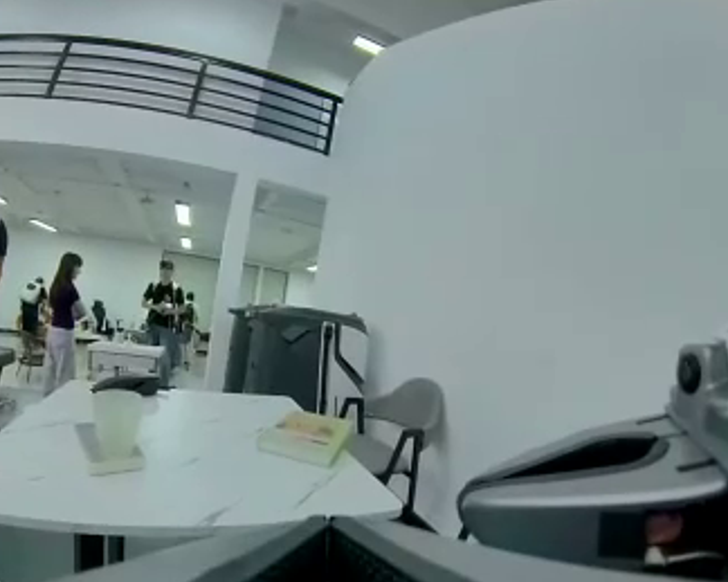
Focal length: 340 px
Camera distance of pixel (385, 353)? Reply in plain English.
Estimated at 2.09 m.
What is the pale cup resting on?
The cup is resting on a flat, light-coloured book-like item on the table.
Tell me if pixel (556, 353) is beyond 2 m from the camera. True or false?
False
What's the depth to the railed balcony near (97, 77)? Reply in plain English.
The camera is 2.69 m from the railed balcony near (97, 77).
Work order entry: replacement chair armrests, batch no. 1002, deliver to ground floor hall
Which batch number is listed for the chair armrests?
Batch no. 1002
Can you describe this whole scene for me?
A pale, marble-patterned table with a few small items stands in a bright room with white walls, and grey robotic or gripper parts show along the bottom and right edges. A chair and a large dark bin-like object are behind the table. Farther back, several people stand around below an upper level with a black railing.
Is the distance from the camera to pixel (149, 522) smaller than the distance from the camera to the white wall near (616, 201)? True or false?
True
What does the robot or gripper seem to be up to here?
It seems to be positioned at a table with a few items on it, though no clear task is under way yet.
